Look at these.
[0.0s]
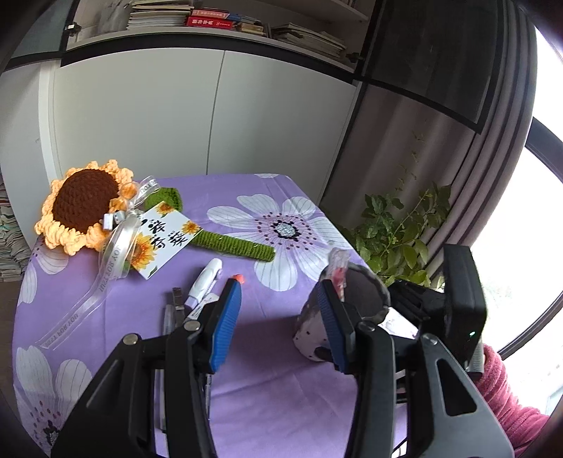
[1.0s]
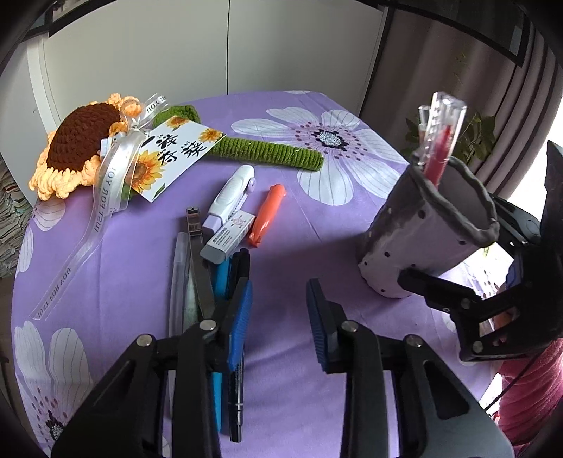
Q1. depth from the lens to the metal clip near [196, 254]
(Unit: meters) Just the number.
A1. 0.145

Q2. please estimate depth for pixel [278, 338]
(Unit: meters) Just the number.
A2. 0.129

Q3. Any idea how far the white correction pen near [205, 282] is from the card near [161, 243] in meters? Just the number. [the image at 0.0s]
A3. 0.082

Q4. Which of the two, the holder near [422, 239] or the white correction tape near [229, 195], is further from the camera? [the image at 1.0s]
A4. white correction tape

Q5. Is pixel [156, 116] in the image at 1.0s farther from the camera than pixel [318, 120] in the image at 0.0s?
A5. No

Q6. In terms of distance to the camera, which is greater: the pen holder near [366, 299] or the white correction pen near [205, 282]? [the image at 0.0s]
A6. white correction pen

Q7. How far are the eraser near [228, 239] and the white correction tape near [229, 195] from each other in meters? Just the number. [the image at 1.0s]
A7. 0.038

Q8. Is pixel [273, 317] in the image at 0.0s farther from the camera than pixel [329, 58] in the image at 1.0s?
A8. No

